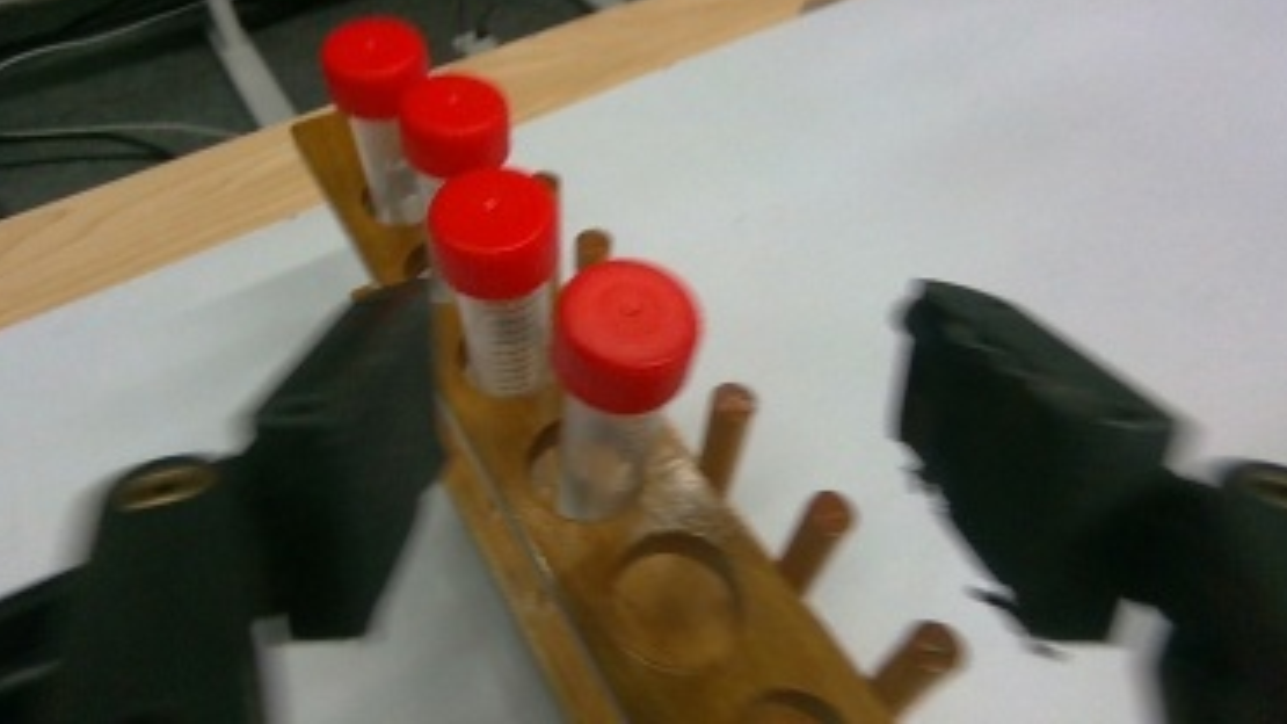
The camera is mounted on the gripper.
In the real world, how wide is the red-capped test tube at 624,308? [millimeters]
16 mm
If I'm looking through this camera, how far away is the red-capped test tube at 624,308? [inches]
4.1 in
